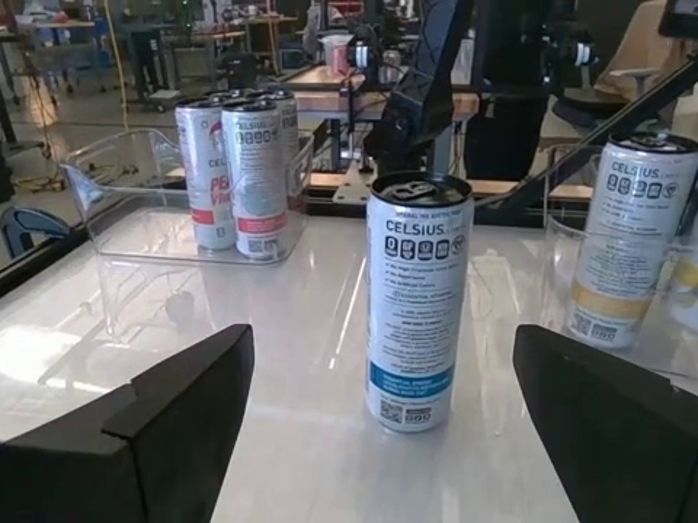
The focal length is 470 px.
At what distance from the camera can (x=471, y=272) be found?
0.490 metres

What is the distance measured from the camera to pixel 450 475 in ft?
0.901

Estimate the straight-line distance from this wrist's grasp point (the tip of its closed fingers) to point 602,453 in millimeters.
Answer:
47

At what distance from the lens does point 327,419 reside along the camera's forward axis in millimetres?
315

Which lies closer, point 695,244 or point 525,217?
point 695,244

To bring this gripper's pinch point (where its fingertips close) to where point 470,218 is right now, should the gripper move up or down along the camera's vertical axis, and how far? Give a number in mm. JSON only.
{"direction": "up", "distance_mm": 43}

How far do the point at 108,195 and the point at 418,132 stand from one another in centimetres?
36.3

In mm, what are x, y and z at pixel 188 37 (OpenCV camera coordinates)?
(-1453, -2033, 4259)

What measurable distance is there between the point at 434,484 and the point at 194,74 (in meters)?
4.776

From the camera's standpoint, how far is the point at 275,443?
297 millimetres

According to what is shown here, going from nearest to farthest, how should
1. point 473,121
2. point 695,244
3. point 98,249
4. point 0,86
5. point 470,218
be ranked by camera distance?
point 470,218, point 695,244, point 98,249, point 473,121, point 0,86

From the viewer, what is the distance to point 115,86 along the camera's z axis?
434.8 cm

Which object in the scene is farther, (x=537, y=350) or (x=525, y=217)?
(x=525, y=217)

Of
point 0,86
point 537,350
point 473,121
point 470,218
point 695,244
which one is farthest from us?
point 0,86

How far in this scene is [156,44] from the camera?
4236mm

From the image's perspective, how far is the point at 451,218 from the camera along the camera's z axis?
0.235 metres

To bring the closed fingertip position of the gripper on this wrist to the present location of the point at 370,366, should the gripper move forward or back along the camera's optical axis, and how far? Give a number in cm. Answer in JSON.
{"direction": "forward", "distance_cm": 18.5}

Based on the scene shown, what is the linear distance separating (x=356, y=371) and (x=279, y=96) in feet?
0.999

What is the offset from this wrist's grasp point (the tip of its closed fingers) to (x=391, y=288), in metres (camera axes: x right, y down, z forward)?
(0.013, -0.006, 0.146)

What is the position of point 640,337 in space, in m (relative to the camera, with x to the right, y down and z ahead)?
(0.197, 0.052, 0.316)

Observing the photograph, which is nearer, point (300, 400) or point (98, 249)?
point (300, 400)

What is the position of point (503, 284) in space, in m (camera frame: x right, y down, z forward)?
(0.154, 0.023, 0.468)

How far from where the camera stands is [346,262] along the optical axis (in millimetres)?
514

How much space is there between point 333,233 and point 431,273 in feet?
1.124

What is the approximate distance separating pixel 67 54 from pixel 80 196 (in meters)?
4.379

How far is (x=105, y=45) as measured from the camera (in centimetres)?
411.1

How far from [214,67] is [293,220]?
4412 mm
